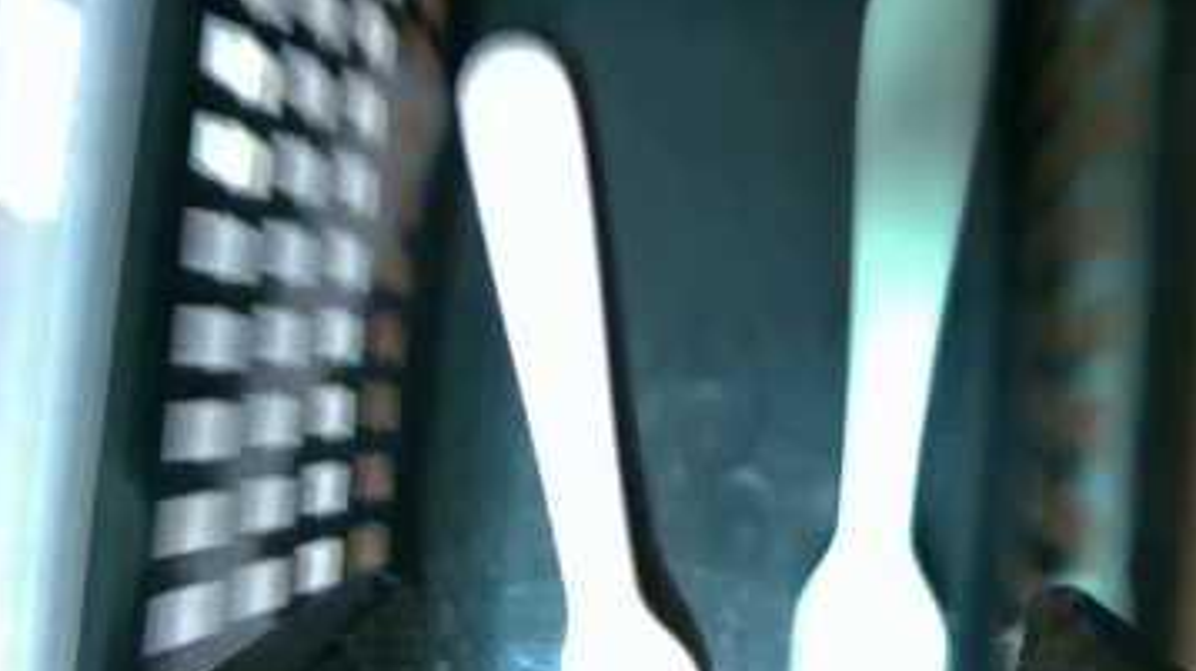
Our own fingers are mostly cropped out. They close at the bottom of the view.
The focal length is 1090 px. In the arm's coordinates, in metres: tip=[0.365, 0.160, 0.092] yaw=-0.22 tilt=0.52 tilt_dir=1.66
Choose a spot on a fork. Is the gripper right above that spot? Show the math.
Fork: at (873, 645)
Spot straight below the gripper: (807, 504)
Offset right in the picture ≈ 0.012 m
Offset up in the picture ≈ -0.024 m
Picture right, in the arm's axes = (cos(yaw), sin(yaw)) = (cos(-0.22), sin(-0.22)) = (0.976, -0.218)
Picture up, in the arm's axes = (-sin(yaw), cos(yaw)) = (0.218, 0.976)
Move = offset right · picture right + offset up · picture up = 0.012 · (0.976, -0.218) + (-0.024) · (0.218, 0.976) = (0.006, -0.026) m
Target = tip + move = (0.365, 0.160) + (0.006, -0.026) = (0.371, 0.134) m
Length of the move = √(0.006² + (-0.026)²) = 0.027 m
Lined up (within 0.02 m)? 0.027 ≥ 0.02, so no
